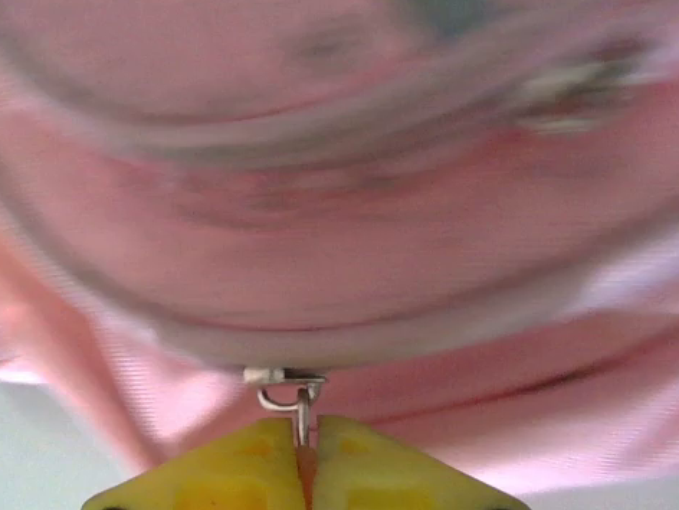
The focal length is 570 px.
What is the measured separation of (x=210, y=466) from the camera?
0.241 feet

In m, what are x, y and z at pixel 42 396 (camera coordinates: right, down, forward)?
(-0.118, 0.057, 0.216)

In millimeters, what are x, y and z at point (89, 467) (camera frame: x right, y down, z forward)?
(-94, 80, 206)

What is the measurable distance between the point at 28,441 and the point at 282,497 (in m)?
0.193

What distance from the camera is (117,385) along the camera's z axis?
148 mm

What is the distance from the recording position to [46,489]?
0.687 feet

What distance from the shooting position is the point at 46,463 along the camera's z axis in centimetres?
21.1

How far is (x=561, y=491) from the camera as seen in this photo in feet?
0.545

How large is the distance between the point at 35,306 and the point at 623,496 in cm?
17.2

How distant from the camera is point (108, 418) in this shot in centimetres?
14.8

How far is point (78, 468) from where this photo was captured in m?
0.208

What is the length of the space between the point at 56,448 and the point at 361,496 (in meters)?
0.184

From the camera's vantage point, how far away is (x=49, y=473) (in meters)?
0.210

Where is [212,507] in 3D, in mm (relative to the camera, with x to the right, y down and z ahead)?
(-17, 33, 72)

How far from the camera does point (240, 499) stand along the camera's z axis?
0.072m
